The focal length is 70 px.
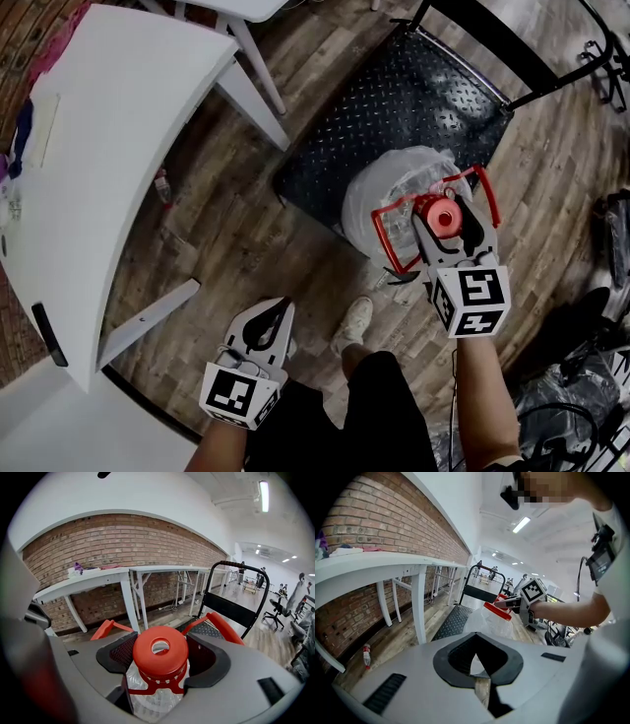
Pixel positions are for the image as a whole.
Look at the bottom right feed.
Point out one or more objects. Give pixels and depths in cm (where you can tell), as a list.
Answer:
- cart deck [455, 620]: 82.9 cm
- jug [494, 622]

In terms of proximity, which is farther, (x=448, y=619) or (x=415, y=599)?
(x=448, y=619)

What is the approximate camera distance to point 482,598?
1038mm

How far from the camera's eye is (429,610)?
104.2 centimetres

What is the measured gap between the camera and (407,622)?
2.309ft

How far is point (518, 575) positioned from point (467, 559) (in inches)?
132.71

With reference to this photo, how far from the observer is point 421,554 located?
2.648 feet

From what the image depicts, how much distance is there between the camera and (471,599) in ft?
6.45

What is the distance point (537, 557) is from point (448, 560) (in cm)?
460.5

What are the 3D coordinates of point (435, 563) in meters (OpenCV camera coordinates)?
(-0.209, -0.186, 0.361)

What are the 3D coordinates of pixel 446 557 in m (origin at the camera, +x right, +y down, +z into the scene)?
(-0.630, -0.916, 1.539)

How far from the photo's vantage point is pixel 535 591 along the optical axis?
0.20 meters

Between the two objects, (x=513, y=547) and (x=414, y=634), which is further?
(x=513, y=547)

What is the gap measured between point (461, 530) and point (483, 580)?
3498 millimetres

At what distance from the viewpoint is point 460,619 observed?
0.86m

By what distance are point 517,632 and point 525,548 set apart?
424.6 centimetres

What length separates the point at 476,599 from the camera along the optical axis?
2.06 meters

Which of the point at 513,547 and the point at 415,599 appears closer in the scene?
the point at 415,599
